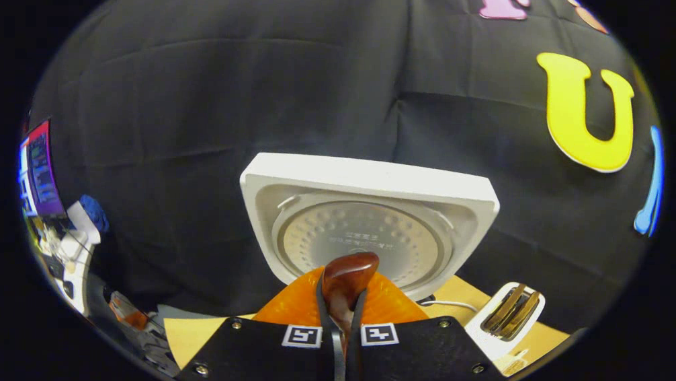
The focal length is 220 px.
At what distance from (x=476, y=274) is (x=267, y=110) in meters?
1.019

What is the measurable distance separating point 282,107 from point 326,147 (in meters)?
0.241

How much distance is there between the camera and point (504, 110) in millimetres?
421

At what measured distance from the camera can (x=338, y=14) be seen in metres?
0.548

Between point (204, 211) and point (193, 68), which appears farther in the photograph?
point (204, 211)

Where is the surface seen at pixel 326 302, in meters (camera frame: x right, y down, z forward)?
(-0.006, 0.069, 0.104)

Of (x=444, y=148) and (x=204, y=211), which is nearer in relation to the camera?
(x=444, y=148)

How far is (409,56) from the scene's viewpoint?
0.535 m

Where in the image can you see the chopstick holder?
[505, 320]

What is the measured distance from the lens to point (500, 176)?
1.603 ft

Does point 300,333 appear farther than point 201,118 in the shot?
No

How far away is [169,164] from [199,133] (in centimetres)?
18.7

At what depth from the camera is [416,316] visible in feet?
0.273

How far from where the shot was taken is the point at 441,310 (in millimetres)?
500

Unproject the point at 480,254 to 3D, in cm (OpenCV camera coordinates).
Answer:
(47.6, 25.2, 58.4)

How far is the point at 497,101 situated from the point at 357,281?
62.4cm

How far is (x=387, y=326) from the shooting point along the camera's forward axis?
0.236 ft

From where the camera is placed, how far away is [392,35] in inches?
20.64
